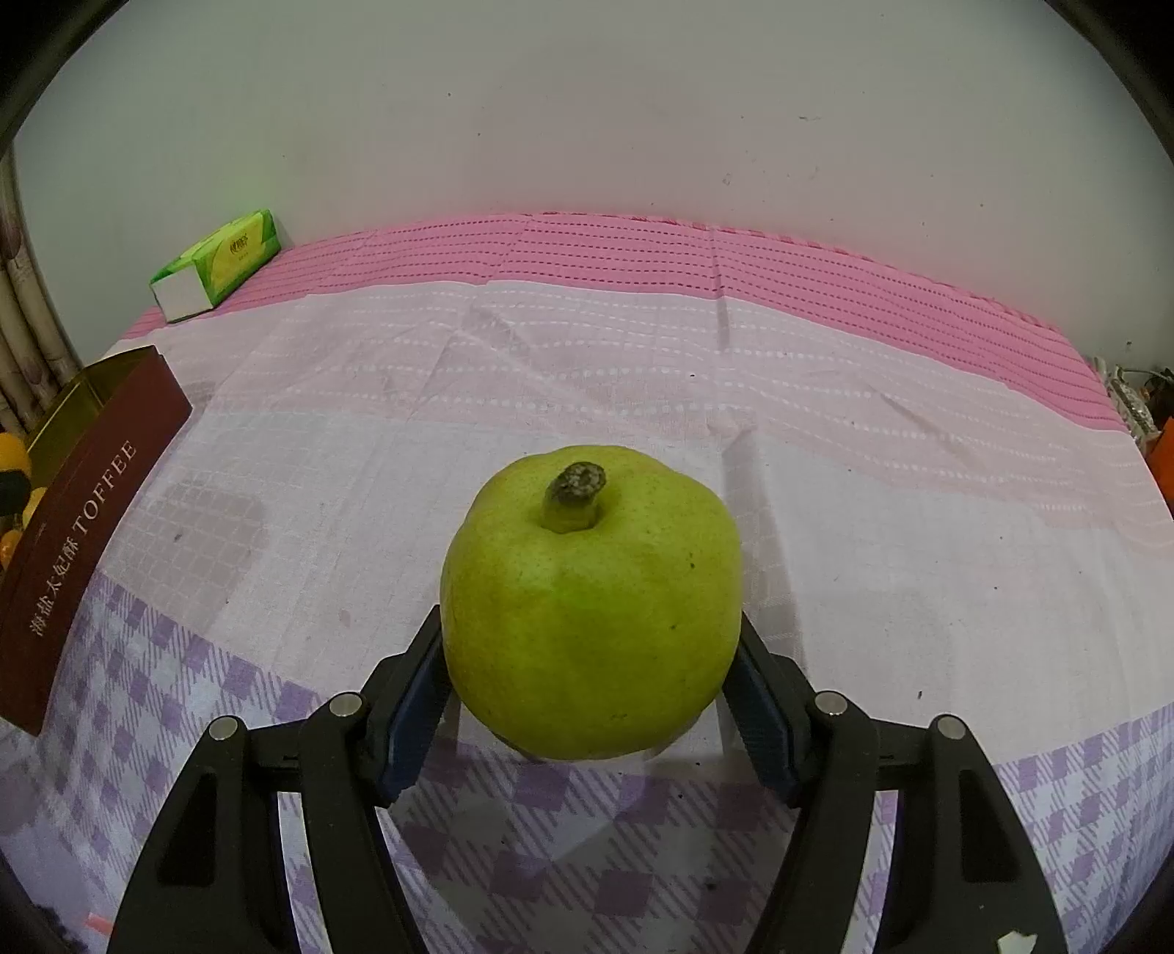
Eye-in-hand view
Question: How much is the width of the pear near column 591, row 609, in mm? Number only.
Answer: 59

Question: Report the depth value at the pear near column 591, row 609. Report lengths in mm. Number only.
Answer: 69

